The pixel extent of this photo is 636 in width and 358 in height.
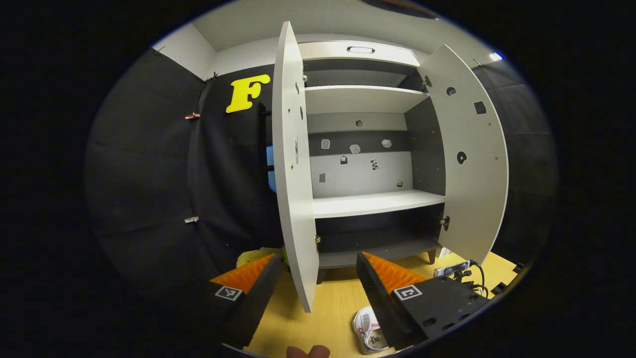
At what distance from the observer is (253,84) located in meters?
0.823

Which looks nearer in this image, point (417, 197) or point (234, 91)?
point (417, 197)

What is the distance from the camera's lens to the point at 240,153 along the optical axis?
829mm

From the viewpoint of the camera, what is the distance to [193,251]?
0.616 m

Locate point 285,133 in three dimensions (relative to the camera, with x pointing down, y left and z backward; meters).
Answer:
(-0.073, 0.043, -0.204)

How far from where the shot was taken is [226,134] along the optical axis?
0.815 m

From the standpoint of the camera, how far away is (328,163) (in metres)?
0.722

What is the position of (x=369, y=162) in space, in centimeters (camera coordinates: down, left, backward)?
(-9.7, -24.4, -70.3)

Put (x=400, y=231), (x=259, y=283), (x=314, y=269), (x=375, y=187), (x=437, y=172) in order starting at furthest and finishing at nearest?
1. (x=375, y=187)
2. (x=400, y=231)
3. (x=437, y=172)
4. (x=314, y=269)
5. (x=259, y=283)

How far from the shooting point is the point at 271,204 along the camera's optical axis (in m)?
0.850

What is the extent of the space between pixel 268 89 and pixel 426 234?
124.4 centimetres

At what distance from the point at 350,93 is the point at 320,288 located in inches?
32.10

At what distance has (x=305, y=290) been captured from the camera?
0.223 metres

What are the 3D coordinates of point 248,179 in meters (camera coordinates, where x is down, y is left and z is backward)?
(-0.006, 0.389, -0.837)

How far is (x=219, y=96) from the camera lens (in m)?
0.801

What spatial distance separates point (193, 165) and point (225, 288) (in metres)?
0.999

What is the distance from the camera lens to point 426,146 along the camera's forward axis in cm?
53.7

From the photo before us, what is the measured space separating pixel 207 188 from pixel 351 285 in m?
0.941

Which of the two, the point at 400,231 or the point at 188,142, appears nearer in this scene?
the point at 400,231

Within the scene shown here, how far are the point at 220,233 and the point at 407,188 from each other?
1096 millimetres

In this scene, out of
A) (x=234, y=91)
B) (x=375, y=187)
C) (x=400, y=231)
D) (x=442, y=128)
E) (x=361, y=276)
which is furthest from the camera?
(x=234, y=91)

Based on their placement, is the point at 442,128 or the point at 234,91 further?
the point at 234,91

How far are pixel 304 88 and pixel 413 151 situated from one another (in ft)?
1.883
